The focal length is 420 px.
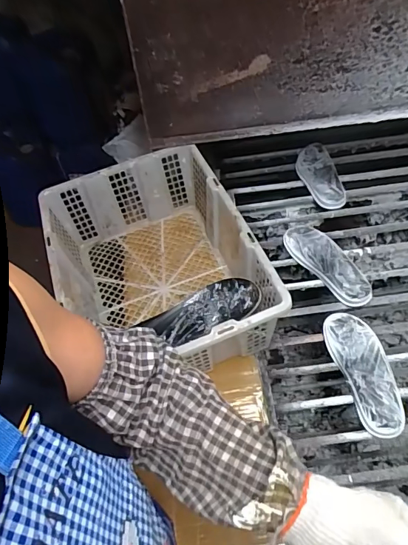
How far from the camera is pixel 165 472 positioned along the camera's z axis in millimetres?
457

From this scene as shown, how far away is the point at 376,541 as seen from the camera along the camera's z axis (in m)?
0.348

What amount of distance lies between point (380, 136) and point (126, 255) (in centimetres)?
82.2

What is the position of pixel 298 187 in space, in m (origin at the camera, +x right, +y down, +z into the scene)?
(0.255, -0.228, 1.133)

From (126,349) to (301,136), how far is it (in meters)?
1.012

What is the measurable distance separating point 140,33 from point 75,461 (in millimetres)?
731

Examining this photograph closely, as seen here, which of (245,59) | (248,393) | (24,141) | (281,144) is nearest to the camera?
(248,393)

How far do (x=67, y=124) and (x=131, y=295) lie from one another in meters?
1.244

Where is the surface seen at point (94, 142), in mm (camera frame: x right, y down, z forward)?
(-479, -566, 1838)

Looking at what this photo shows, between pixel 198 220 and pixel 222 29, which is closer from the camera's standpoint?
pixel 222 29

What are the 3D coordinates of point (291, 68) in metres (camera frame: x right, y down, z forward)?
(0.177, -0.411, 0.851)

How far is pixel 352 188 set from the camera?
1.090 m

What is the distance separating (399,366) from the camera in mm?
1173

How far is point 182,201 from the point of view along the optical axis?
1027 mm

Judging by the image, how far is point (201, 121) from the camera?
91.9 centimetres

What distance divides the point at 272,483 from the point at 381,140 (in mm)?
1120

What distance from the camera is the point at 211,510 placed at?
41.2cm

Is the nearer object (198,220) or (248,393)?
(248,393)

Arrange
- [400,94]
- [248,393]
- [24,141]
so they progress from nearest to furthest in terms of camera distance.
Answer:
1. [248,393]
2. [400,94]
3. [24,141]

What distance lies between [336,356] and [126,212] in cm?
56.1

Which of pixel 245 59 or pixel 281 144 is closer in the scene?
pixel 245 59

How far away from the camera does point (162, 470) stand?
459 mm

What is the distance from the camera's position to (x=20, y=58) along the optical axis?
169.9cm
